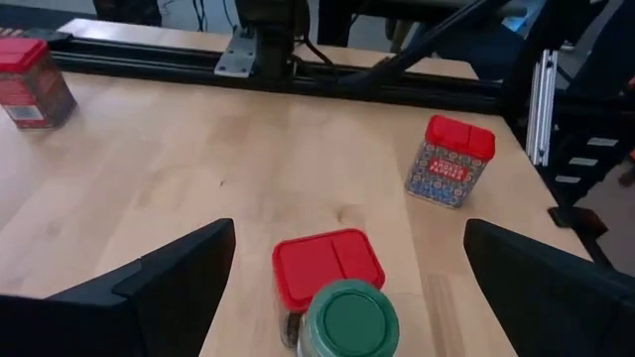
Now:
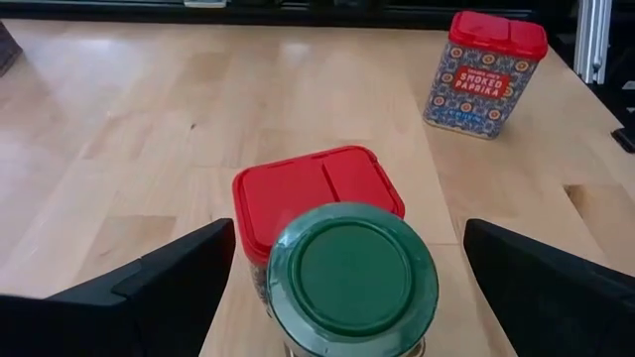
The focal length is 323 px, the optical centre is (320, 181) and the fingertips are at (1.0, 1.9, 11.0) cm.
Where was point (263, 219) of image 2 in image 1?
[295, 282]
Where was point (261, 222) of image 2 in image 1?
[294, 284]
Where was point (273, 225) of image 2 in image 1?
[302, 287]
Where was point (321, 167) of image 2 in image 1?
[331, 243]
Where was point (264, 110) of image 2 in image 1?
[278, 172]
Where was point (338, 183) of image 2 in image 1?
[343, 258]
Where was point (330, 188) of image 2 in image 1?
[337, 261]
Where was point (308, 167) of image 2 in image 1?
[322, 243]
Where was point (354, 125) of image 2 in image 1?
[351, 190]
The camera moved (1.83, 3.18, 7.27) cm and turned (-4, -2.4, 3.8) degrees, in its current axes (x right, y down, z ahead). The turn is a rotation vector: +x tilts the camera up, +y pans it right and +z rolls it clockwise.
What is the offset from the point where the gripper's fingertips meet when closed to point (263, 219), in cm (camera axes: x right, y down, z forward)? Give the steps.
In image 1: (295, 282)
Lens distortion: small
Corrected for the turn = (295, 282) rotated by (4, 2.4, -3.8) degrees = (315, 259)
Disparity in x = 315 - 263 = 52 px
Pixels from centre = 315 - 320 = -5 px
Depth = (focal length * move right - pixels from centre * move ahead) / disparity = (323 * 1.83 - (-5) * 7.27) / 52 = (591.09 - (-36.35)) / 52 = 627.44 / 52 = 12.1 cm
Right of the camera = (x - centre x) * depth / focal length = (263 - 320) * 12.1 / 323 = -2.1 cm
Down from the camera = (y - centre y) * depth / focal length = (219 - 181) * 12.1 / 323 = 1.4 cm
Offset = (right, down, depth) - fingertips = (-2.1, 1.4, 12.1) - (1.0, 1.9, 11.0) = (-3.1, -0.5, 1.1) cm
If I closed now, would that point be between the fingertips? maybe
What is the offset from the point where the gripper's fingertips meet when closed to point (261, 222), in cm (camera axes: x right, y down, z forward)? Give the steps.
In image 1: (294, 284)
Lens distortion: small
Corrected for the turn = (294, 284) rotated by (4, 2.4, -3.8) degrees = (314, 260)
Disparity in x = 314 - 261 = 53 px
Pixels from centre = 314 - 320 = -6 px
Depth = (focal length * move right - pixels from centre * move ahead) / disparity = (323 * 1.83 - (-6) * 7.27) / 53 = (591.09 - (-43.62)) / 53 = 634.71 / 53 = 12.0 cm
Right of the camera = (x - centre x) * depth / focal length = (261 - 320) * 12.0 / 323 = -2.2 cm
Down from the camera = (y - centre y) * depth / focal length = (222 - 181) * 12.0 / 323 = 1.5 cm
Offset = (right, down, depth) - fingertips = (-2.2, 1.5, 12.0) - (1.0, 1.9, 11.0) = (-3.2, -0.4, 1.0) cm
If I closed now, would that point be between the fingertips? maybe
